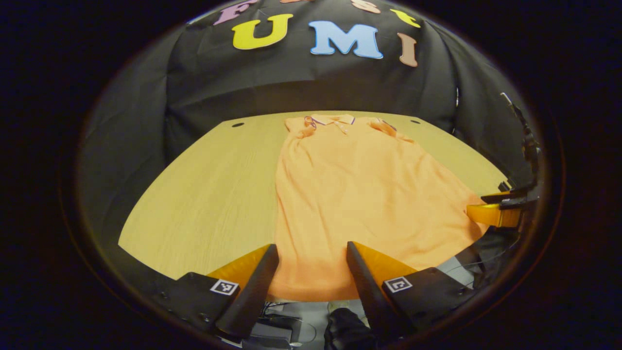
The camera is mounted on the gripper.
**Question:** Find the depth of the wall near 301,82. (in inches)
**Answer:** 24.6 inches

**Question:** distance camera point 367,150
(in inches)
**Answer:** 13.6 inches

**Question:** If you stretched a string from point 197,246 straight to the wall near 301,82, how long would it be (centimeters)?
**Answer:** 80.4 centimeters

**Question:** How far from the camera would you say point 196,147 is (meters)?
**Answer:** 0.450 meters

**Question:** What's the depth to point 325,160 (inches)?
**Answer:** 12.4 inches

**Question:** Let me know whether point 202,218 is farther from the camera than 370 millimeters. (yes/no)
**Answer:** no

